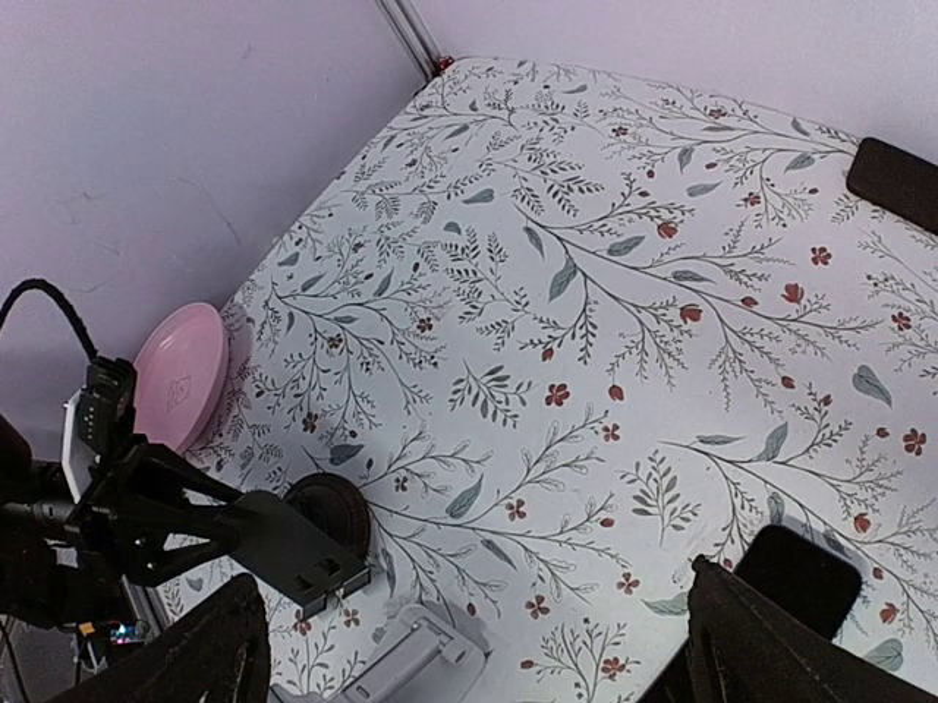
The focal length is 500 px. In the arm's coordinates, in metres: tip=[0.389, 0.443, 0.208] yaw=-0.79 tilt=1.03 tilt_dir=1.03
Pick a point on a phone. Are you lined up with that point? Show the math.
Phone: at (806, 579)
Where the gripper would land, going straight down: (613, 605)
Gap right in the picture ≈ 0.109 m
Gap up in the picture ≈ -0.007 m (as if seen from straight overhead; perspective puts the point's pixel above the landing spot)
Picture right, in the arm's axes = (cos(yaw), sin(yaw)) = (cos(-0.79), sin(-0.79)) = (0.704, -0.710)
Picture up, in the arm's axes = (-sin(yaw), cos(yaw)) = (0.710, 0.704)
Move = gap right × picture right + gap up × picture up = 0.109 × (0.704, -0.710) + (-0.007) × (0.710, 0.704) = (0.072, -0.082) m
Target = tip + move = (0.389, 0.443) + (0.072, -0.082) = (0.461, 0.361) m
Distance to move = √(0.072² + (-0.082)²) = 0.109 m
Lined up (within 0.02 m)? 0.109 ≥ 0.02, so no
